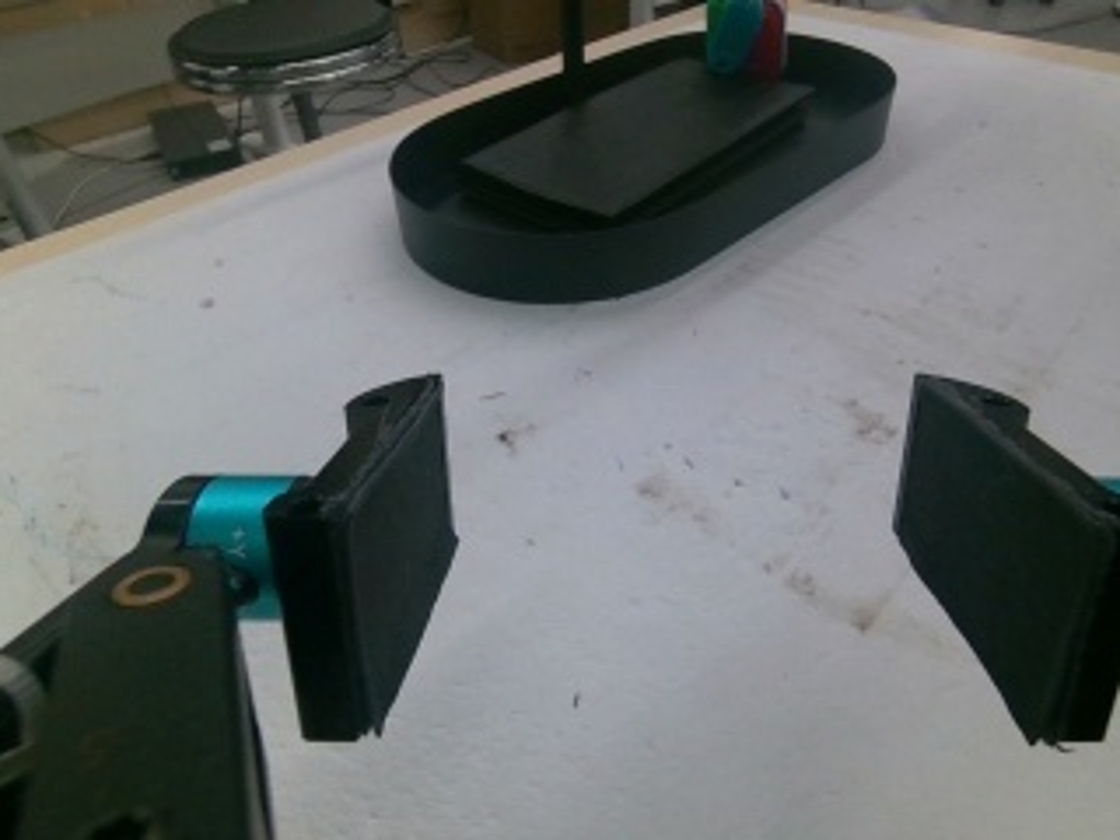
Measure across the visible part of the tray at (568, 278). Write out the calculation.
Real size ≈ 19.1 cm
Edges: (416, 131), (814, 192)
Size in the image = √((814 − 416)² + (192 − 131)²) = 403 px
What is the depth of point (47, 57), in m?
1.431
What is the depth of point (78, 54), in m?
1.461
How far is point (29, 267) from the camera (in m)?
0.335
